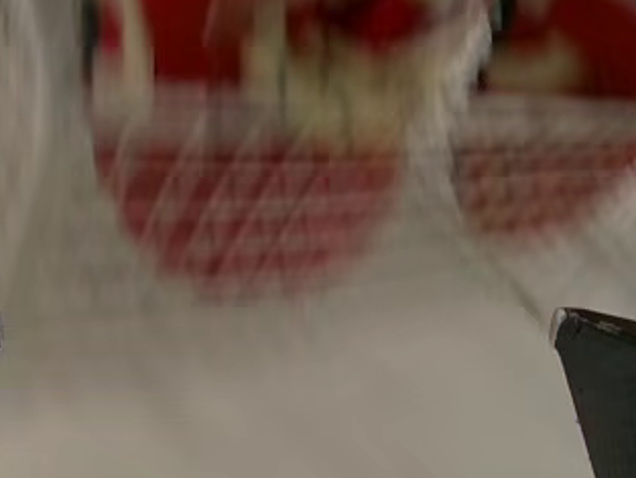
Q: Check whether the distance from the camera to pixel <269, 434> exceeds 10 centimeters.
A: yes
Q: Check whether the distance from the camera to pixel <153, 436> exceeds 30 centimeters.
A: no
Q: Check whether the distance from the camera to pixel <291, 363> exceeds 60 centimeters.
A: no
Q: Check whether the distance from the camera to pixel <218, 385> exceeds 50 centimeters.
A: no
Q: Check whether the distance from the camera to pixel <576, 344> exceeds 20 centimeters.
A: no
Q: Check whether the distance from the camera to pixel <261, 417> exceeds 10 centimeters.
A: yes
